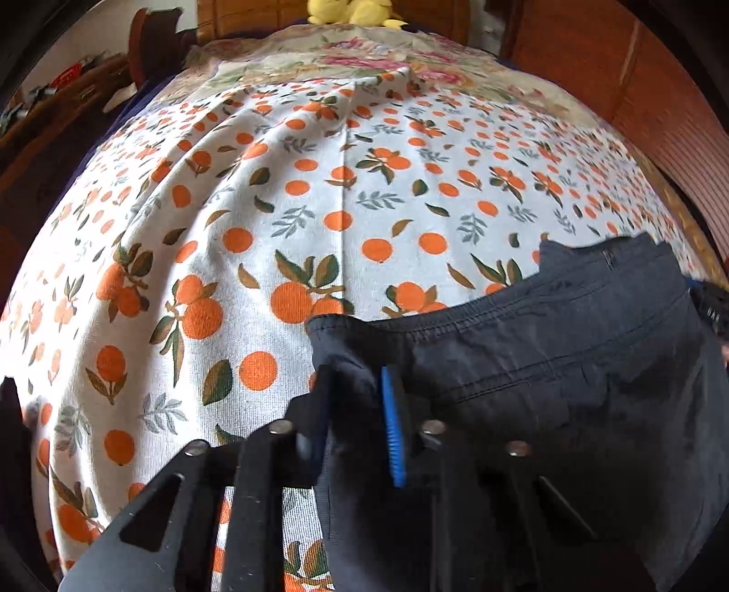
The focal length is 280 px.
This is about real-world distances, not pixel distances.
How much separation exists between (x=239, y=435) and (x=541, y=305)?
0.181m

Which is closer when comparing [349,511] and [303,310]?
[349,511]

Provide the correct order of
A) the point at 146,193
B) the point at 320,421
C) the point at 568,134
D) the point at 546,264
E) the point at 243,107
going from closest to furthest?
the point at 320,421, the point at 546,264, the point at 146,193, the point at 243,107, the point at 568,134

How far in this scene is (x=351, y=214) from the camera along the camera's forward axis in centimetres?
18.8

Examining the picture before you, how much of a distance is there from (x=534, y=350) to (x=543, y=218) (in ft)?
0.501

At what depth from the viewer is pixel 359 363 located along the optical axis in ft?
0.395

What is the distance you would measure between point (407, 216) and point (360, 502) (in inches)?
6.98

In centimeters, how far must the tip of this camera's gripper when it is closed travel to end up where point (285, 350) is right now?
3.8

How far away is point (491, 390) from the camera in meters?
0.122

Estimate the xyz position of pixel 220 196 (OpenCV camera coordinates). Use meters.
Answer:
(-0.102, -0.083, 0.181)

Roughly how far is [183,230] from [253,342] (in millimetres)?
107

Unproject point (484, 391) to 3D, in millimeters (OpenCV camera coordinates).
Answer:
(62, 41, 122)

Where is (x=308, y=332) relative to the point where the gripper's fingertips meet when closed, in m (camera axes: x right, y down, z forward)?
(-0.024, -0.023, 0.005)

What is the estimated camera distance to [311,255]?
6.56 inches

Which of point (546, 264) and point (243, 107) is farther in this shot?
point (243, 107)

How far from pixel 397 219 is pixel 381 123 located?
0.173 m

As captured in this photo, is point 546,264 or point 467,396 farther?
point 546,264

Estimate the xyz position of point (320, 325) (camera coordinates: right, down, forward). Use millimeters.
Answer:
(-17, 9, 130)

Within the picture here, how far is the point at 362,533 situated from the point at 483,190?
0.861 feet

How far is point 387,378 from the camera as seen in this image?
4.21 inches

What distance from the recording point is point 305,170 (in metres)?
0.212

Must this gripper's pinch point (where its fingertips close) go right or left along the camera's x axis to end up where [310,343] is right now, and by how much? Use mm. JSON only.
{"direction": "left", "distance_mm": 22}

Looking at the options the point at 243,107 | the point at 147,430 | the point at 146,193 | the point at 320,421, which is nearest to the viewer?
the point at 320,421

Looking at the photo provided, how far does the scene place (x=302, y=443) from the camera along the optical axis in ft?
0.242

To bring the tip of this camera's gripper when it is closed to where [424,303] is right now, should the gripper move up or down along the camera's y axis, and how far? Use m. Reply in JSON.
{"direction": "up", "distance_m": 0.037}

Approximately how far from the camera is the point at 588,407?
11.0 centimetres

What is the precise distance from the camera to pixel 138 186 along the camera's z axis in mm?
208
